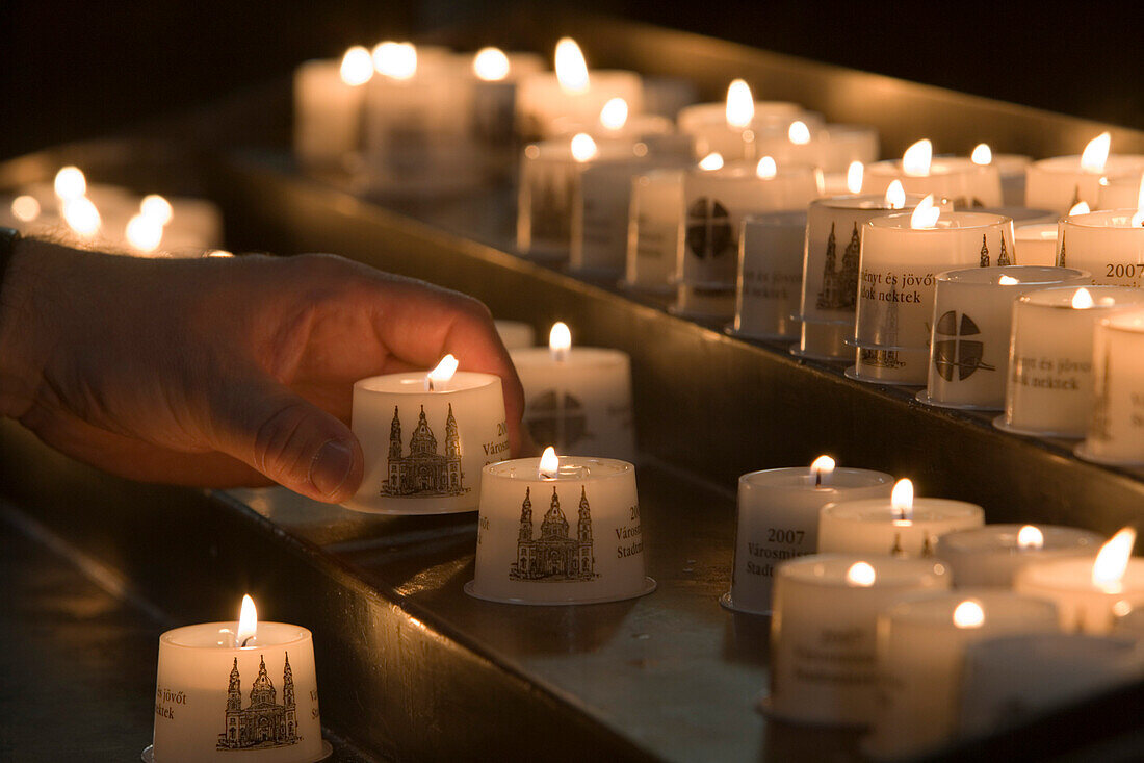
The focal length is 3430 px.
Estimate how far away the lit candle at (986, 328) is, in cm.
119.7
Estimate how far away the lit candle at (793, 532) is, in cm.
117.1
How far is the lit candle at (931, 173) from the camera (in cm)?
135.4
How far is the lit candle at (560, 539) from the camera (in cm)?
120.1
